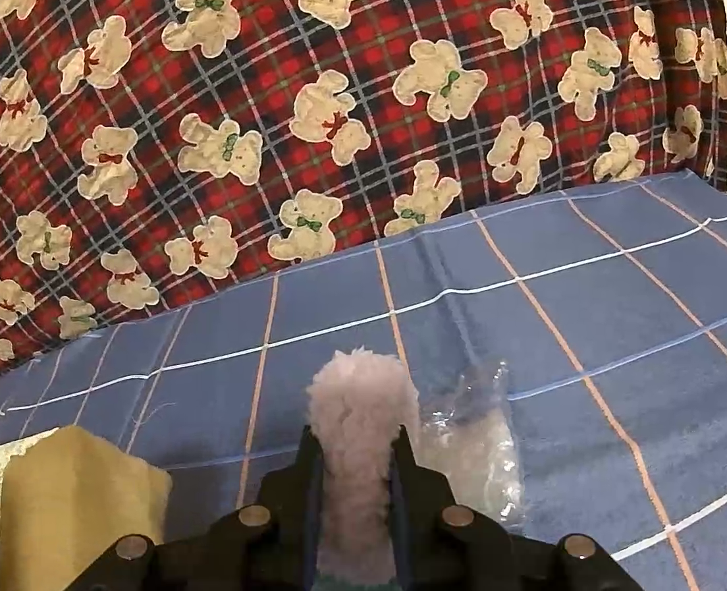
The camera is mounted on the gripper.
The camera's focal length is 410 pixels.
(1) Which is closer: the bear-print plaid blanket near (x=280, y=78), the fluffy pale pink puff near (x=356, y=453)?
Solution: the fluffy pale pink puff
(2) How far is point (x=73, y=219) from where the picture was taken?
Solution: 29.3 cm
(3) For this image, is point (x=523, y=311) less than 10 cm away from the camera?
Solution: no
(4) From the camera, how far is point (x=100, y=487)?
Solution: 8.8 cm
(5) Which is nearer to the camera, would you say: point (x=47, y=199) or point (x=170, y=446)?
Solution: point (x=170, y=446)
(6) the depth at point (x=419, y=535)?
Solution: 7.1 cm
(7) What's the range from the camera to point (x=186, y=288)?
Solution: 36.5 cm
